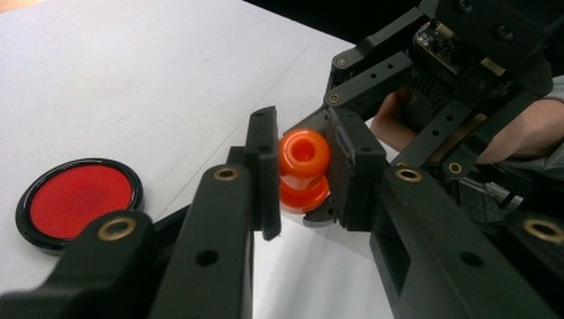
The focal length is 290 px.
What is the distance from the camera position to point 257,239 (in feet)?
0.67

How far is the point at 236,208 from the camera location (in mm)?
64

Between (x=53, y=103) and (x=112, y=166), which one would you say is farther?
(x=53, y=103)

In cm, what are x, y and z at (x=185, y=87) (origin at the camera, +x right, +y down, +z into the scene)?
(-10.0, -7.5, 29.8)

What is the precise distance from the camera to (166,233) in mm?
72

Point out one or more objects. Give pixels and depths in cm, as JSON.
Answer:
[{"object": "small orange stamp", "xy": [303, 170], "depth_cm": 10.0}]

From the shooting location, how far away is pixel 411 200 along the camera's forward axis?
6.6 centimetres

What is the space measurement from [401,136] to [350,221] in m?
0.12

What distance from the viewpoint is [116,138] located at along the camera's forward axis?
235mm

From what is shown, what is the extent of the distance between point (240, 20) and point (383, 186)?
16.44 inches

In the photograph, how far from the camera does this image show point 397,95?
7.36 inches

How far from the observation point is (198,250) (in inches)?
2.06

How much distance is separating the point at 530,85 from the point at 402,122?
0.07 meters

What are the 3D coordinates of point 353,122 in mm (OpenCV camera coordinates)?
(24, -12, 97)

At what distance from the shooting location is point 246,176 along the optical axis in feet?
0.25

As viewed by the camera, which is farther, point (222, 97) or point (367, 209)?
point (222, 97)

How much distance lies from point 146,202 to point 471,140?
7.84 inches

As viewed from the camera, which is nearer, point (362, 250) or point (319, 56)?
point (362, 250)
